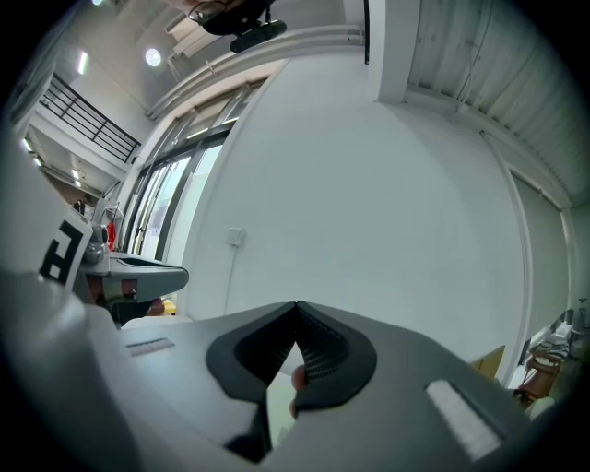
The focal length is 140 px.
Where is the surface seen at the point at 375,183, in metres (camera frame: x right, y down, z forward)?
(0.368, -0.230, 0.578)

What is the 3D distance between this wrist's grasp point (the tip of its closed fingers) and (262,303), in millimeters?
538

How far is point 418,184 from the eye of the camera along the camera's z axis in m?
0.528

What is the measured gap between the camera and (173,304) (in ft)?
3.274

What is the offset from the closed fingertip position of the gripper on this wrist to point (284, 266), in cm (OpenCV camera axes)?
(-4.4, 9.0, 47.5)

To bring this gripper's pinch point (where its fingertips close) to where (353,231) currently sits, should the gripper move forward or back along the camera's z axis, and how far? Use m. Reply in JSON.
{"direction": "forward", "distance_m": 0.445}

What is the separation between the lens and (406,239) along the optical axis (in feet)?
1.612

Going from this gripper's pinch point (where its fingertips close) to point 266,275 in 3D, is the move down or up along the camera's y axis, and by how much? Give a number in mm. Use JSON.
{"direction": "down", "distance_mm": 130}

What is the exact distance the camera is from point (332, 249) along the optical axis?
1.819 ft

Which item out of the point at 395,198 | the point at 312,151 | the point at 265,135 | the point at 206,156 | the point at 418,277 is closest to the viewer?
the point at 418,277

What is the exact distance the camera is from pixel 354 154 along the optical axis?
0.640 m

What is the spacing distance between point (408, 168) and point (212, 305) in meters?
1.222

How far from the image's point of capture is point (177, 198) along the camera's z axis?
1.356m

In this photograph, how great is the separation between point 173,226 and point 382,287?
1.979 metres

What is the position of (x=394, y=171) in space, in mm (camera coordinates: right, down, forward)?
(479, -301, 570)

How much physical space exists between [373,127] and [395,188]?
1.457 feet

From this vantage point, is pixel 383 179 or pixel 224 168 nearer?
pixel 383 179

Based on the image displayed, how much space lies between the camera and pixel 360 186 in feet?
1.939

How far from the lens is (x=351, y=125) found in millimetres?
694

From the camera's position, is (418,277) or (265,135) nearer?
(418,277)

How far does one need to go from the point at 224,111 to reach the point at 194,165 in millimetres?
1137

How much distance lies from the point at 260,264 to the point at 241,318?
21.89 inches

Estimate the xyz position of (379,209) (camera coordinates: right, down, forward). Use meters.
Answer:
(0.358, -0.102, 0.547)

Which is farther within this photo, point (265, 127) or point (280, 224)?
point (265, 127)

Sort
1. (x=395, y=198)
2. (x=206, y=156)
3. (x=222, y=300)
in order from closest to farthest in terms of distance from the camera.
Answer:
(x=395, y=198)
(x=222, y=300)
(x=206, y=156)

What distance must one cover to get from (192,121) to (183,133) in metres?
0.458

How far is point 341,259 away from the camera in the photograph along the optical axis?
53.6 cm
